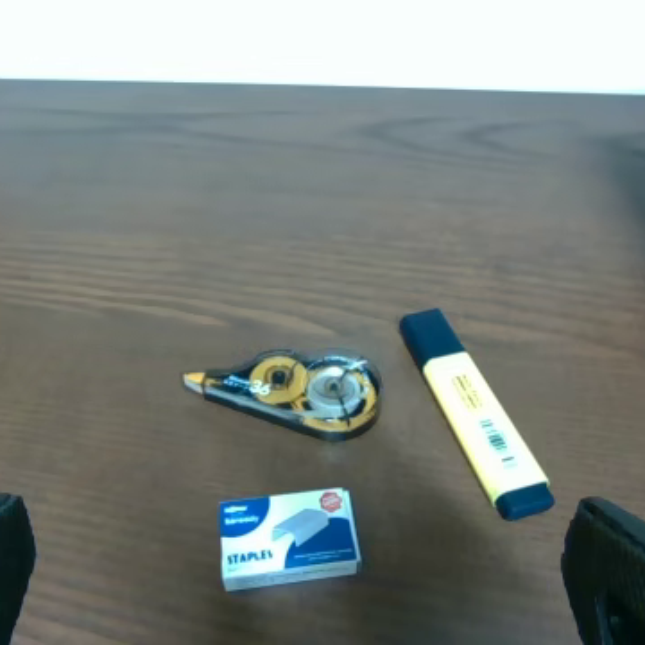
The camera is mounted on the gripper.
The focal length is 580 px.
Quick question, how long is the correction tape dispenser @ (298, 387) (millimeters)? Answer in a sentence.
Based on the photo, the length of the correction tape dispenser @ (298, 387) is estimated at 95 mm.

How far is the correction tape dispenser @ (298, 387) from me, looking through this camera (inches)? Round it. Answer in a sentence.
The distance between the lens and the correction tape dispenser @ (298, 387) is 11 in.

